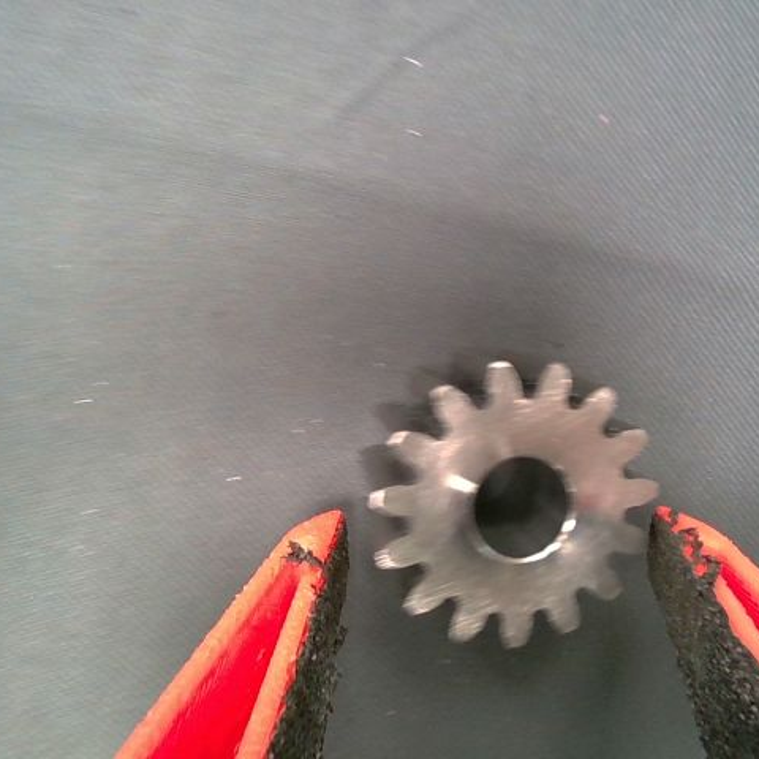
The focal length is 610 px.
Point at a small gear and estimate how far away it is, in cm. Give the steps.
Pixel: (541, 427)
Edge pixels: (389, 445), (612, 553)
Apparent span = sqrt((612 - 389)^2 + (553 - 445)^2) = 248 px
True span ≈ 3.8 cm
Depth = focal length * true span / apparent span = 610 * 3.8 / 248 = 9.3 cm
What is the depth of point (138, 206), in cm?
10.1
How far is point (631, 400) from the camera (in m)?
0.121
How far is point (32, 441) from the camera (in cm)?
10.3
